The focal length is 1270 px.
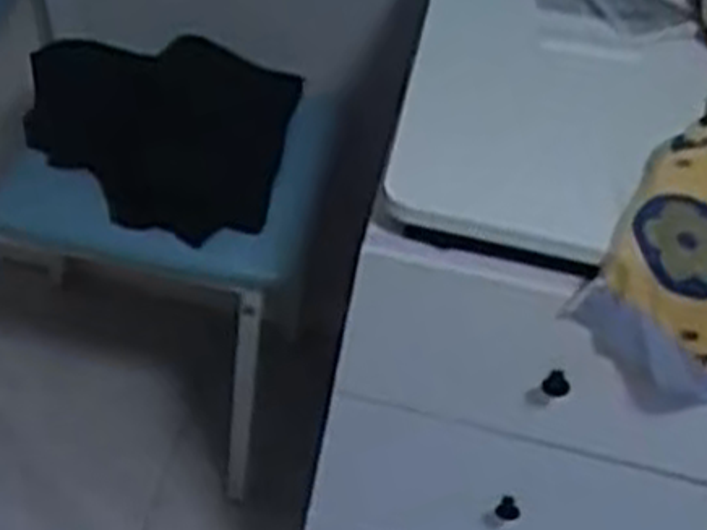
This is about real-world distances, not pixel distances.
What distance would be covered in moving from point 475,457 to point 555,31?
1.524 feet

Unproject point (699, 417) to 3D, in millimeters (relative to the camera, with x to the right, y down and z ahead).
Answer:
(317, 141, 1184)

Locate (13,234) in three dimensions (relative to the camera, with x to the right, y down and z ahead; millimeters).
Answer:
(-408, -38, 1501)

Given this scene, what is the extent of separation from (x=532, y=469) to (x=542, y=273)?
0.26 m

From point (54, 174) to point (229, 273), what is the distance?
0.815 ft

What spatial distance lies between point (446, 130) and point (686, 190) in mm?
348

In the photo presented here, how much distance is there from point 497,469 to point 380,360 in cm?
17.8

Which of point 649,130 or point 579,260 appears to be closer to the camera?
point 579,260

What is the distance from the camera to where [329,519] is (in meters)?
1.39

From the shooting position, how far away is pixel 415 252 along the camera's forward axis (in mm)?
1117

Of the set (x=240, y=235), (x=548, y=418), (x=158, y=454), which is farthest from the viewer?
(x=158, y=454)

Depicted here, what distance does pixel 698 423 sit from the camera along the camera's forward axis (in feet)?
3.89

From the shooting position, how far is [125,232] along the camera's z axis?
1508 mm

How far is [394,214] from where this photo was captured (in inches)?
43.36

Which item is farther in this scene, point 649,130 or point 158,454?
point 158,454

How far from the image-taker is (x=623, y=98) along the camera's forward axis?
1.39m

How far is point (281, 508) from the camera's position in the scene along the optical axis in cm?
162.8

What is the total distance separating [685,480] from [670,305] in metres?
0.24

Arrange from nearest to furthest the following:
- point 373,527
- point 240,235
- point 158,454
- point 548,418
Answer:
point 548,418, point 373,527, point 240,235, point 158,454

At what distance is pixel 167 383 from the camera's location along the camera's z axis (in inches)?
70.48

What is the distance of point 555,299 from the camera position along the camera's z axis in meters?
1.13

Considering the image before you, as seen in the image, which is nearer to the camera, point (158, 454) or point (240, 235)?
point (240, 235)

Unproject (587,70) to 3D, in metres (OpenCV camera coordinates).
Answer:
(0.248, -0.206, 1.385)
